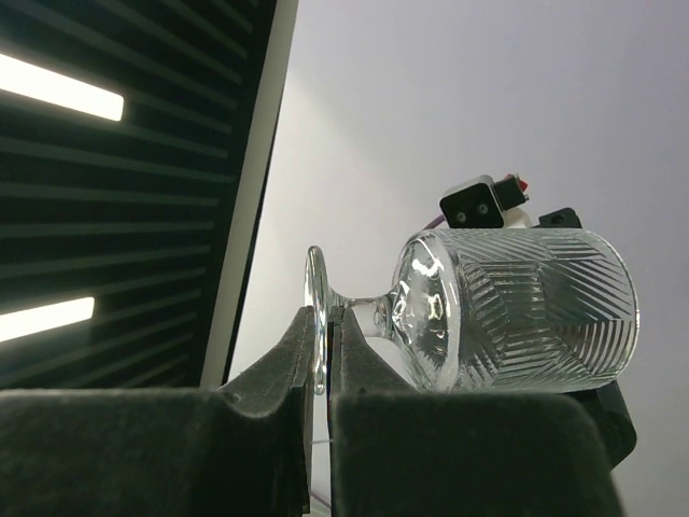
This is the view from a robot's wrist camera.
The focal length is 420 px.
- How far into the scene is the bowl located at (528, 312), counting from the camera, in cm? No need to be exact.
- 14 centimetres.
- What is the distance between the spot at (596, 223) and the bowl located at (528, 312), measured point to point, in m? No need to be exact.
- 0.62 metres.
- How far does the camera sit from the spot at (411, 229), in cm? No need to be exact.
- 75 centimetres.
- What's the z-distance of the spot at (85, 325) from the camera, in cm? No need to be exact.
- 203 centimetres.
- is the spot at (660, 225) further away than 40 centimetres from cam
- Yes.
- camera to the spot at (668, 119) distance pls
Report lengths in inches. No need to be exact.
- 24 inches.
